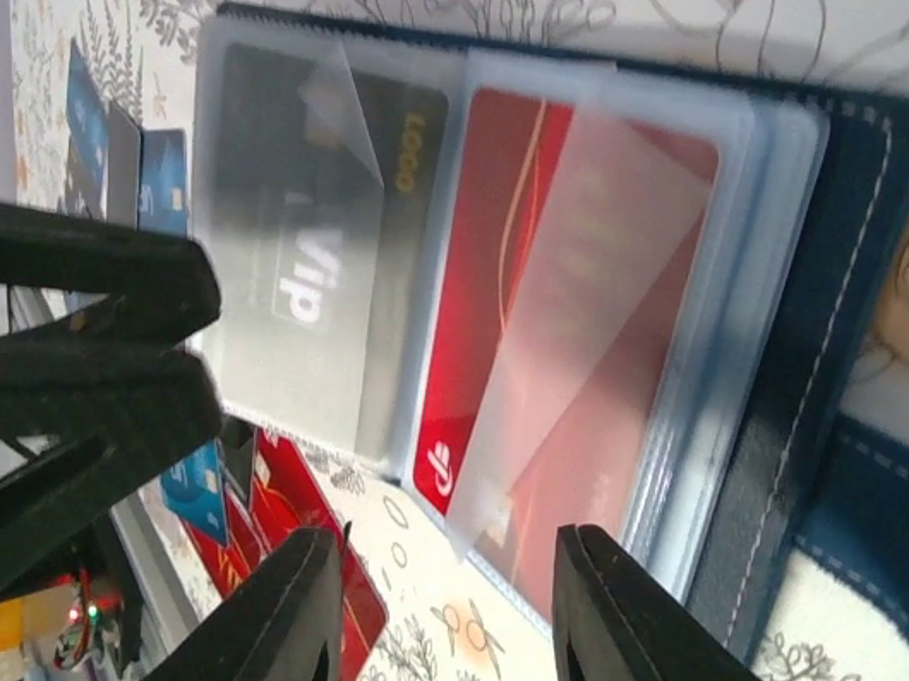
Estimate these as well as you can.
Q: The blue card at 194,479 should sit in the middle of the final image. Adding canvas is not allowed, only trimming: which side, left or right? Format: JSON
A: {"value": "right"}
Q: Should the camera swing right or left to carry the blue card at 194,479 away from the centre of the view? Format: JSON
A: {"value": "right"}
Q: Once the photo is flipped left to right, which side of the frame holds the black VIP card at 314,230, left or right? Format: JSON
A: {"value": "right"}
